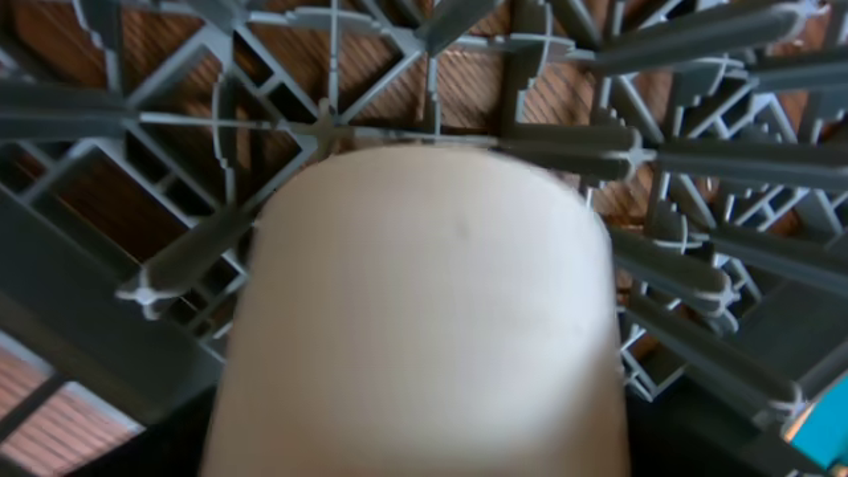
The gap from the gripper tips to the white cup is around 1.6 inches.
